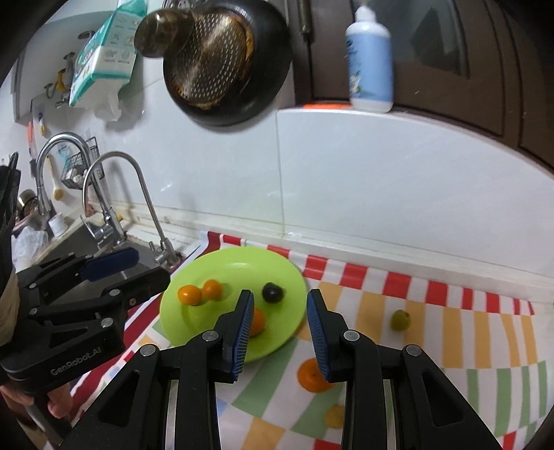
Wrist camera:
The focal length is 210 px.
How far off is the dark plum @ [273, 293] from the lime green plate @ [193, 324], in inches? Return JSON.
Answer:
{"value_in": 4.8}
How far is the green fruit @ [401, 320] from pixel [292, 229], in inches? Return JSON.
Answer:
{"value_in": 8.8}
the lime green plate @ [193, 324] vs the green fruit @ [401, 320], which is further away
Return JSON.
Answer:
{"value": "lime green plate"}
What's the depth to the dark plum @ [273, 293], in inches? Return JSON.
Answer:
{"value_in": 11.1}
